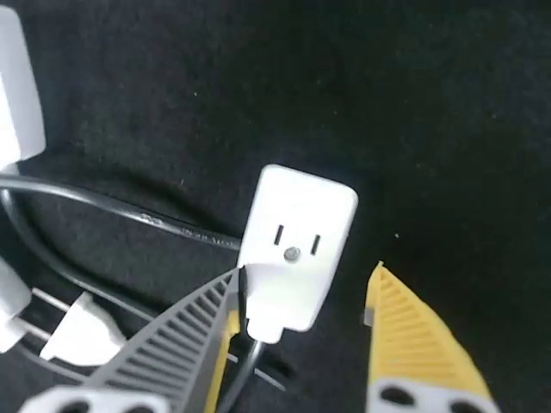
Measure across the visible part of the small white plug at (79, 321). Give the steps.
Physical size ≈ 2.9 cm
Edges: (76, 365), (81, 295)
Size in the image = √((81 − 76)² + (365 − 295)²) = 70 px
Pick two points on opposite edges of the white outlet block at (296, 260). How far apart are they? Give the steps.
Physical size ≈ 3.1 cm
Edges: (242, 245), (335, 271)
Size in the image = √((335 − 242)² + (271 − 245)²) = 97 px
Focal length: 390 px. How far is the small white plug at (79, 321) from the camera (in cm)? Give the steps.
Distance = focal length × physical size / size in the image = 390 × 2.9 / 70 = 16.2 cm
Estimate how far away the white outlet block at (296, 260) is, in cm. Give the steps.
Distance = focal length × physical size / size in the image = 390 × 3.1 / 97 = 12.5 cm
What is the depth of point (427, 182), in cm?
13.7
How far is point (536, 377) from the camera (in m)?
0.150
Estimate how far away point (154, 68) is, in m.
0.137
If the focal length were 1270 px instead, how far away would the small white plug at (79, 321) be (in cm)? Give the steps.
Distance = focal length × physical size / size in the image = 1270 × 2.9 / 70 = 52.6 cm
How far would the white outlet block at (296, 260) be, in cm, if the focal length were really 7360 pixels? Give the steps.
Distance = focal length × physical size / size in the image = 7360 × 3.1 / 97 = 235.2 cm
